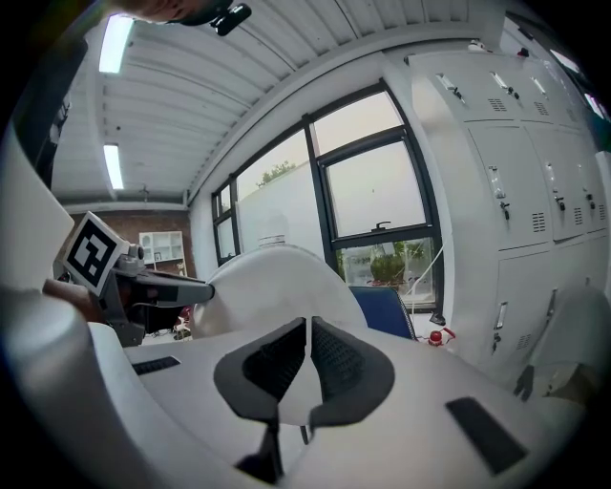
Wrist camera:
From the lens, point (263, 239) is about 1.04 m away.
Judging by eye, point (182, 267) is 2.95 m from the camera.
Behind point (374, 192), at a greater camera distance, sits point (208, 167), by 1.01 m.
In camera coordinates, point (284, 207) has a depth of 1.80 m.
Of point (238, 190) and point (401, 129), the one farther from the camera is point (238, 190).
Straight-line distance, point (401, 129) to point (182, 267): 4.77 m.
distance from point (238, 190) to point (263, 239) is roughly 1.97 m
